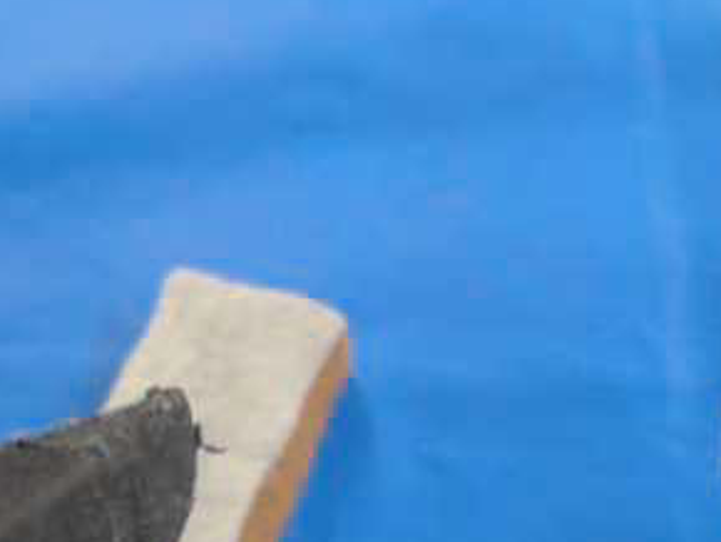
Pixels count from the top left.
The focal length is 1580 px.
I need to know which is nearer the camera, the spot at pixel (600, 13) or the spot at pixel (23, 391). The spot at pixel (23, 391) is closer.
What is the distance between the camera and the spot at pixel (448, 182)? Answer in m. The depth is 0.54 meters.
Of the spot at pixel (36, 38) and the spot at pixel (590, 294), is the latter farther from the camera? True or false? false
